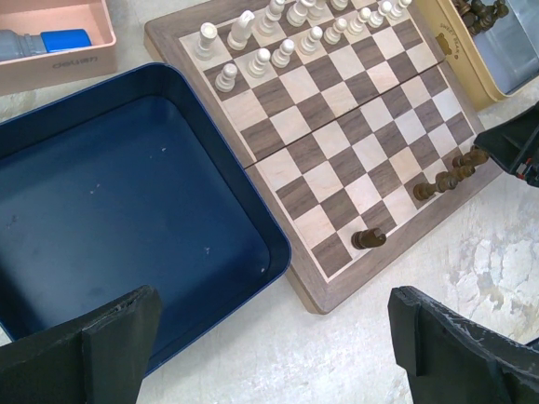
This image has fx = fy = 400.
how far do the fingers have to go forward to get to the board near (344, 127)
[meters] 0.245 meters.
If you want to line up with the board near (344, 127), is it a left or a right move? Right.
